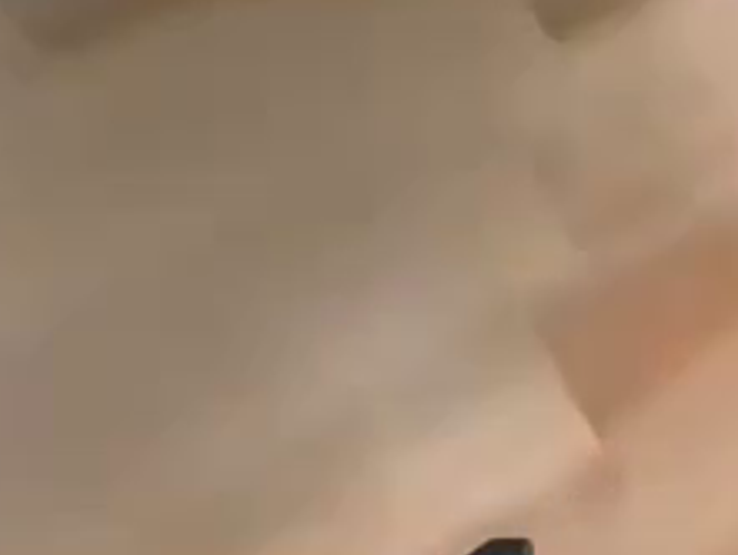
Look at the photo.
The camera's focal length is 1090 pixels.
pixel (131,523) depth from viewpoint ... 9.3 inches.
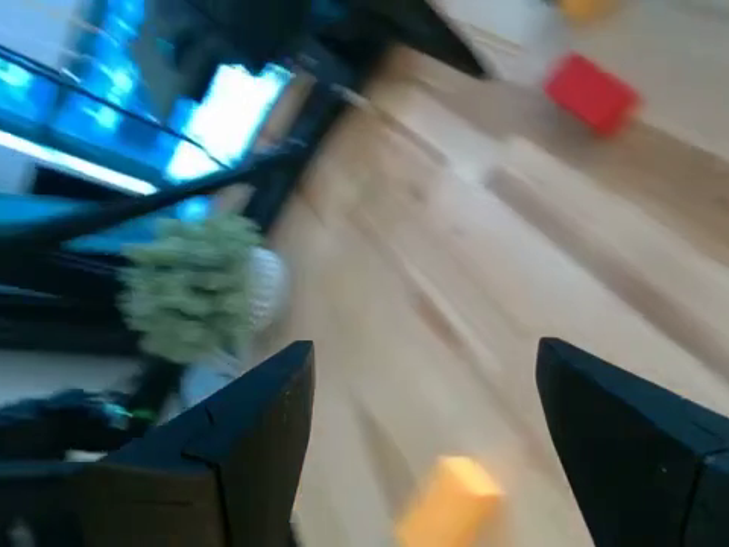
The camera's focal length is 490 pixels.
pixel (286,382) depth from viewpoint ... 3.3 inches.
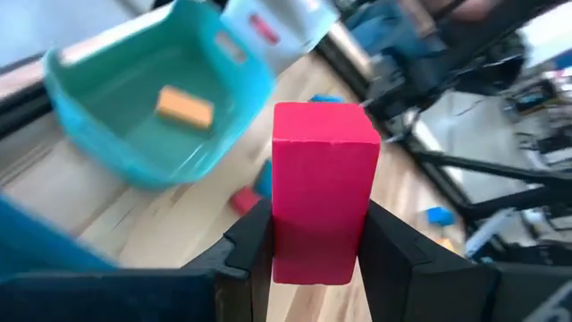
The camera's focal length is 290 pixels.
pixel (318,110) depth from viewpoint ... 3.7 inches.
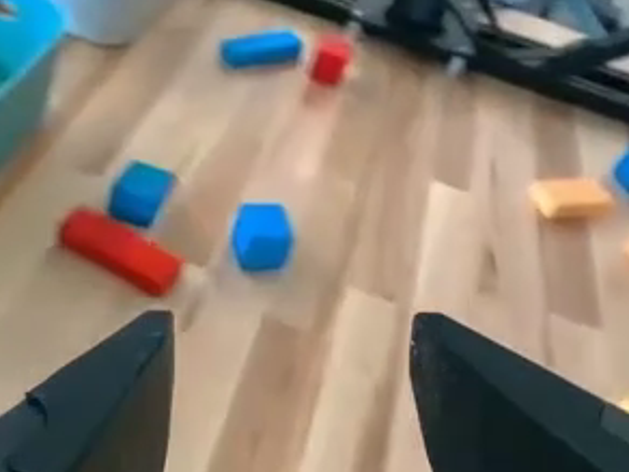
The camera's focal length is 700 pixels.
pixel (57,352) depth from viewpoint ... 14.1 inches.
